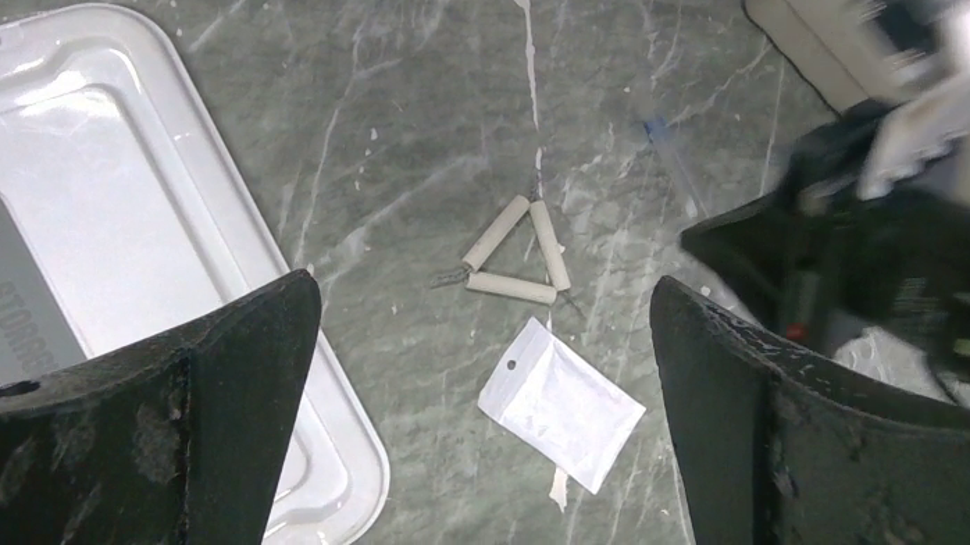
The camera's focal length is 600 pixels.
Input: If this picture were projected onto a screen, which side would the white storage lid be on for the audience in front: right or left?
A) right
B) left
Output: B
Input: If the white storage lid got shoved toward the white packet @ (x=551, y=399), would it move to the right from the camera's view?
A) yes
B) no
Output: A
